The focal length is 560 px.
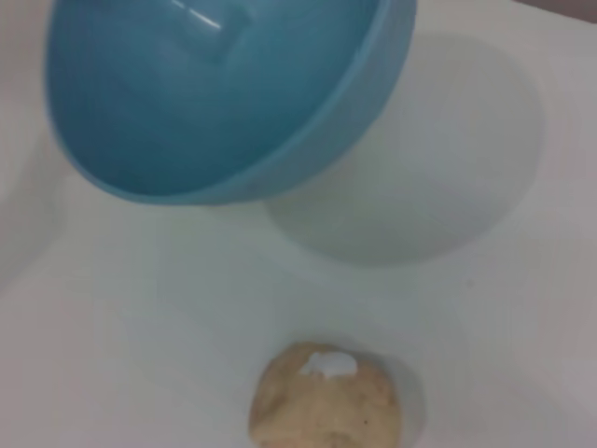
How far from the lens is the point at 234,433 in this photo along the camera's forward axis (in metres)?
0.27

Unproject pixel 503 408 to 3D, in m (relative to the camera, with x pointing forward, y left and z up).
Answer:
(0.249, -0.087, -0.080)

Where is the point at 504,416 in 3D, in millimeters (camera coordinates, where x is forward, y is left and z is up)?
(247, -86, -83)

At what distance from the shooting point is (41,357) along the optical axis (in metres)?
0.32

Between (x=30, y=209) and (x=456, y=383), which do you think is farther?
(x=30, y=209)

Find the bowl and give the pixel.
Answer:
[215, 93]

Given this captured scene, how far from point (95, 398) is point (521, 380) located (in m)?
0.21

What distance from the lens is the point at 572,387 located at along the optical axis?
24.7cm

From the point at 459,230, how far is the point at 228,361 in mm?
137

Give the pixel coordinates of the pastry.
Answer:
[326,404]

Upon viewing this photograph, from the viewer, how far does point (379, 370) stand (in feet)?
0.85

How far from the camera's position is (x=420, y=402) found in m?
0.26

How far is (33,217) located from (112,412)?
0.487ft

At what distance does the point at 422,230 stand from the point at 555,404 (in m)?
0.10

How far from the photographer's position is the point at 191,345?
0.981ft

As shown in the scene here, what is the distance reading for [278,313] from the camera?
0.30 meters

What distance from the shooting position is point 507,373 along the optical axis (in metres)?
0.26
